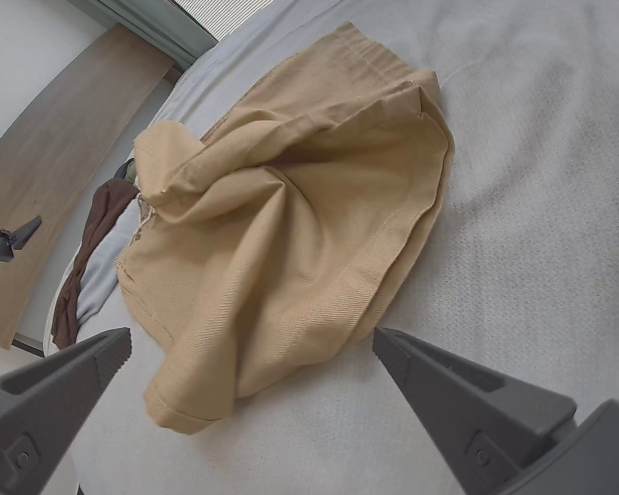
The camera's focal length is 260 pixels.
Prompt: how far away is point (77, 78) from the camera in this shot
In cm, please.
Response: I'd estimate 64.8 cm.

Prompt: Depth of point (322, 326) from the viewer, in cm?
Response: I'd say 12.0 cm.

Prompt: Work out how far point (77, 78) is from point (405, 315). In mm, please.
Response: It comes to 1328 mm.

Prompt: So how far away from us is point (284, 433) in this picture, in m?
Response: Approximately 0.127 m.

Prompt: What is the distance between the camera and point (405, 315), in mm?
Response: About 122 mm from the camera.

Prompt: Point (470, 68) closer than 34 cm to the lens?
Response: yes

